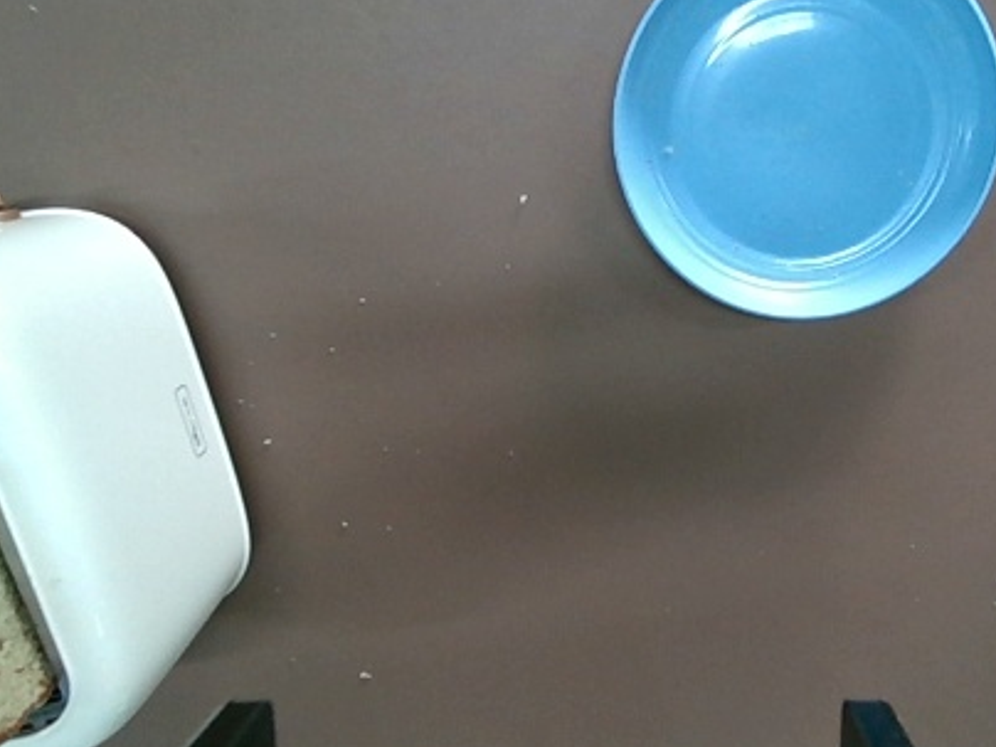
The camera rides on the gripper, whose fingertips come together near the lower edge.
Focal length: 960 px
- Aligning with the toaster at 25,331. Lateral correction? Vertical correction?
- 8.9in to the left, then 2.1in up
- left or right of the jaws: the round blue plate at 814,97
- right
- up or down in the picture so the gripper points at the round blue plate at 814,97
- up
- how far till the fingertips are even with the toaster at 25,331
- 8.6in
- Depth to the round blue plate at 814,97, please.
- 19.4in
